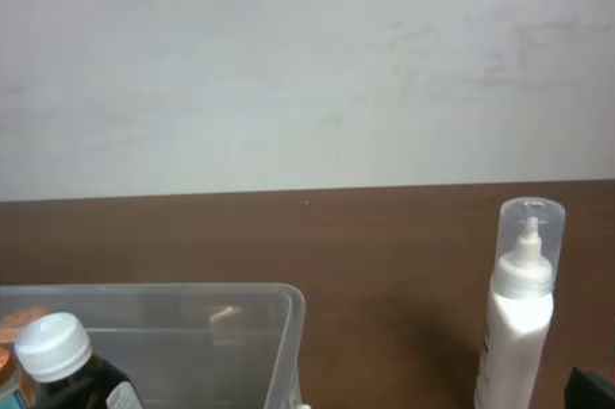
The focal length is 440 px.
Question: If a spotlight crossed the photo starting at the left edge, would it light the black bottle seen at <79, 397> after or before lighting the centre?
Answer: before

Question: Suppose the frame were flipped horizontally; would the spray bottle seen at <514, 336> then be leftward of the black bottle seen at <79, 397>?
Answer: yes

Question: If pixel size alone were used to judge real size, would that method overestimate or underestimate the spray bottle seen at <514, 336> relative to the black bottle seen at <79, 397>?
Answer: underestimate

Question: If the image were flipped top to bottom before planning, on which side, left or right, would the spray bottle seen at <514, 336> appear?
Answer: right

